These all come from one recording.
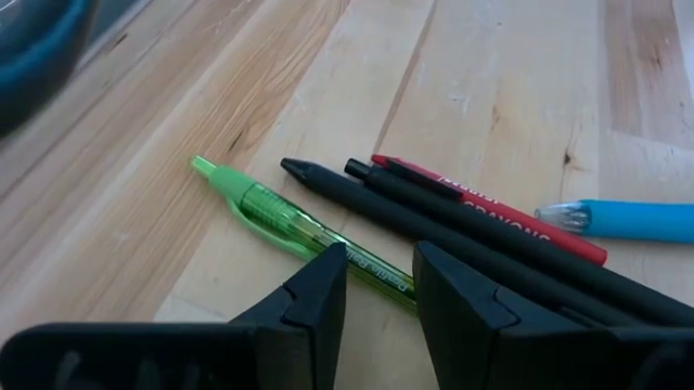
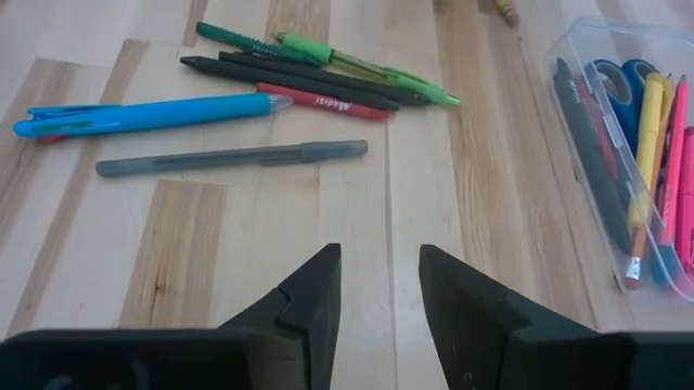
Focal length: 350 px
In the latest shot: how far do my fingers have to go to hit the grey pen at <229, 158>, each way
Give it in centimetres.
Left by 8 cm, up by 0 cm, forward by 10 cm
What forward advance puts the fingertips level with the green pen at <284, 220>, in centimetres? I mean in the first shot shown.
1 cm
